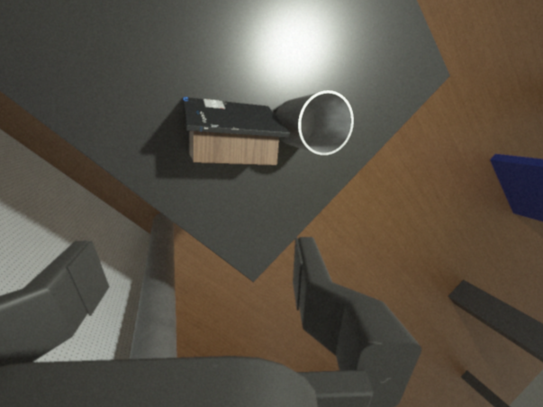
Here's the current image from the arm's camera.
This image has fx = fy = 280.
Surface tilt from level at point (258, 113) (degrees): 69
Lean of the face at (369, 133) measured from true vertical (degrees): 90
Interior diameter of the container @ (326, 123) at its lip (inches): 3
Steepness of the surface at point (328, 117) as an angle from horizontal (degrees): 88
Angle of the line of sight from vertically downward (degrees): 25
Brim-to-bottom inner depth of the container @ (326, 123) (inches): 4
